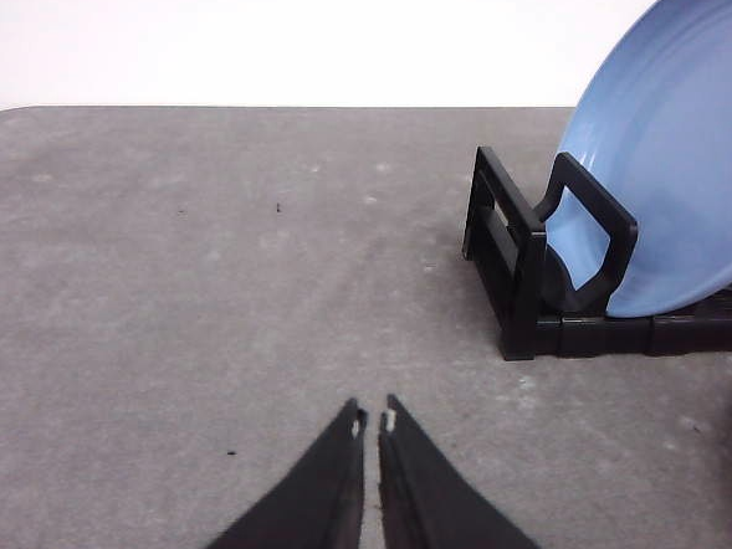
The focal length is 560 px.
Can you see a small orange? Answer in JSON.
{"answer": false}
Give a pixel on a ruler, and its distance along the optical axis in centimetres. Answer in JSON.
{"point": null, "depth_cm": null}
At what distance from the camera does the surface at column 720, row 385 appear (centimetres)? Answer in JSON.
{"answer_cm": 29.6}
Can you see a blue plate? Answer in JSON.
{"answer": true}
